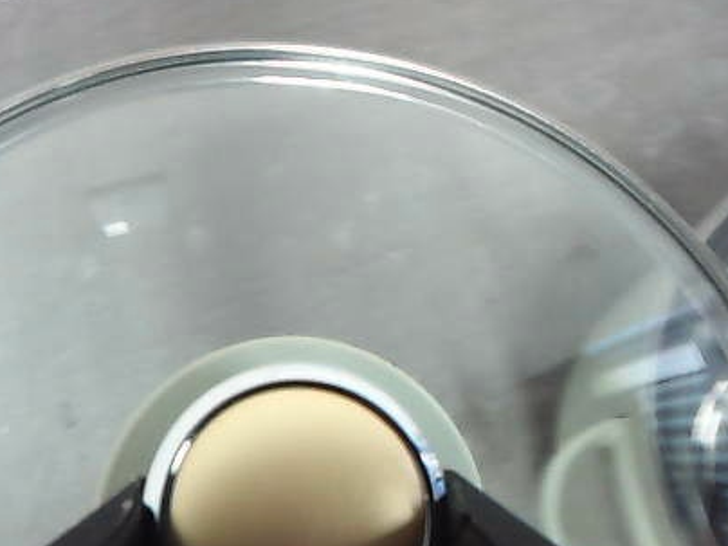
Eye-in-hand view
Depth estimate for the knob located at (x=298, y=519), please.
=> 0.109 m
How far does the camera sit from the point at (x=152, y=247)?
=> 0.471 m
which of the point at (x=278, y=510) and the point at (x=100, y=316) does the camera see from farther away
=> The point at (x=100, y=316)
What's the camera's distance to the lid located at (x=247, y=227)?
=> 0.478 m
